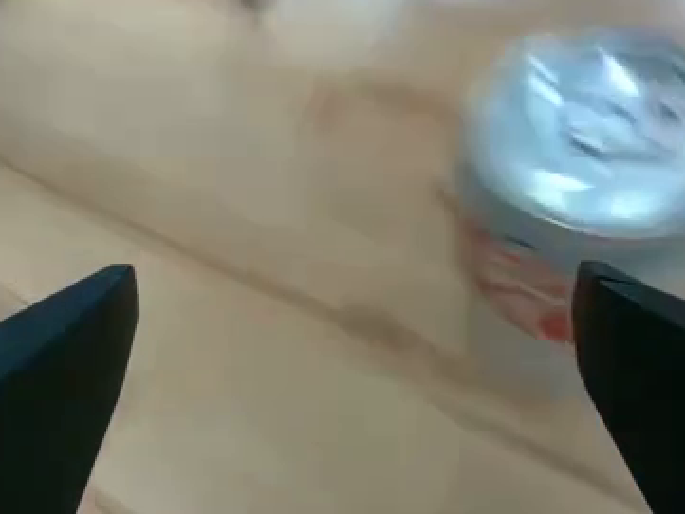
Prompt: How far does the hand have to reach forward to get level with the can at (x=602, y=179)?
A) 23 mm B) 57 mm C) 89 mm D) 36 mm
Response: A

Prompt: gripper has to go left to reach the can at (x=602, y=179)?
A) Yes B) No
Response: B

